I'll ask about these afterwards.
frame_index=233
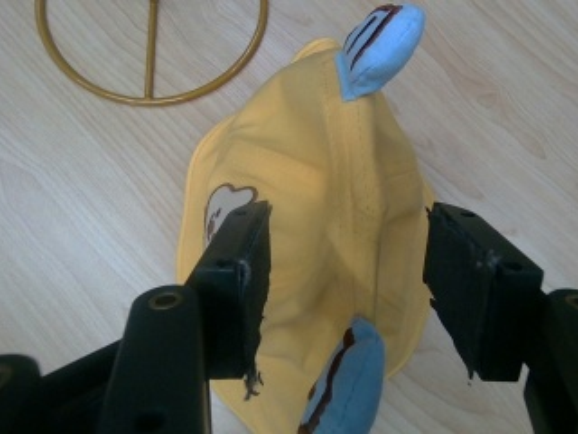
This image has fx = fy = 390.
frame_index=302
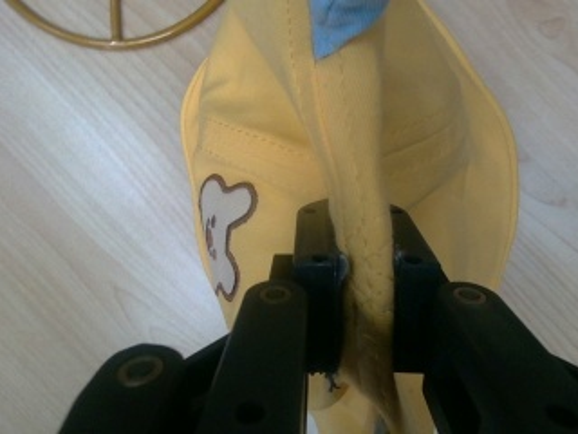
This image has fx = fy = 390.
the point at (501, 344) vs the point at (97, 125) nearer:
the point at (501, 344)
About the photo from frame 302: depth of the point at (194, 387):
0.063 m
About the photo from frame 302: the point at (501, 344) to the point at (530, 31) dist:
0.220 m
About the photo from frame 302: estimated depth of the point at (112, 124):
0.227 m
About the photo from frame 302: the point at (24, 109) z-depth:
0.229 m
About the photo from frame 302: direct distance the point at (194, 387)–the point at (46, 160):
0.216 m
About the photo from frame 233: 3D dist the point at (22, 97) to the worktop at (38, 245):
0.102 m
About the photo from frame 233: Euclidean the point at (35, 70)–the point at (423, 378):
0.331 m
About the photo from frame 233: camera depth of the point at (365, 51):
0.134 m
